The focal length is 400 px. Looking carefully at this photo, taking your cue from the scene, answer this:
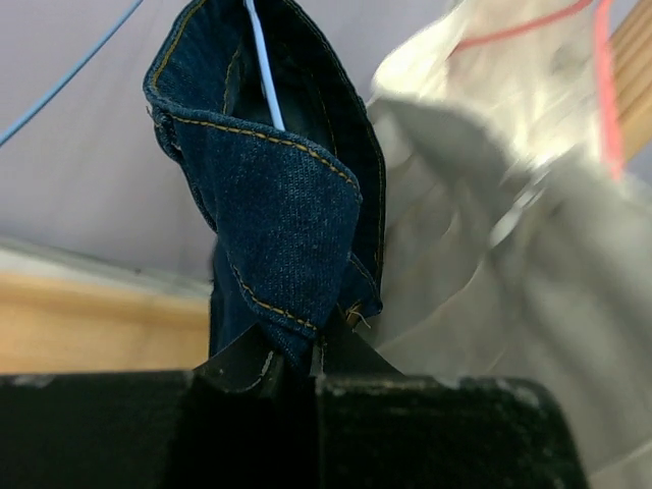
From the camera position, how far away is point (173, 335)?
19.63 inches

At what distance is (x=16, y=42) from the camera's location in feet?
1.269

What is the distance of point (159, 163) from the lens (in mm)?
476

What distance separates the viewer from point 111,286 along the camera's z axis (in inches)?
19.00

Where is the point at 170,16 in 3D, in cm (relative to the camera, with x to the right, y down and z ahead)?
(-13.9, -21.1, 35.9)

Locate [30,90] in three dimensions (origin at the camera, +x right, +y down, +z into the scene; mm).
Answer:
(-313, -169, 421)

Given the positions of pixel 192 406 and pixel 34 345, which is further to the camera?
pixel 34 345

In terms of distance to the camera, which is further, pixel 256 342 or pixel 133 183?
pixel 133 183

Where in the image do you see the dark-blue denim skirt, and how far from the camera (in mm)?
[275,215], 94 mm

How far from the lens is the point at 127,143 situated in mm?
457

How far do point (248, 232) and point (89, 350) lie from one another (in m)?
0.455

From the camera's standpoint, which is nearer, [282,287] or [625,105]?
[282,287]

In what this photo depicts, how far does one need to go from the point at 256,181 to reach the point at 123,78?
395 millimetres

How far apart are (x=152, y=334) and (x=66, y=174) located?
0.227m

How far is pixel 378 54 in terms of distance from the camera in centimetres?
37.1

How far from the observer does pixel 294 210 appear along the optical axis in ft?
0.309

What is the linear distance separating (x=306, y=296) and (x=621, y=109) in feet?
0.560

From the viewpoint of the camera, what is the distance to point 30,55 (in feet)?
1.295
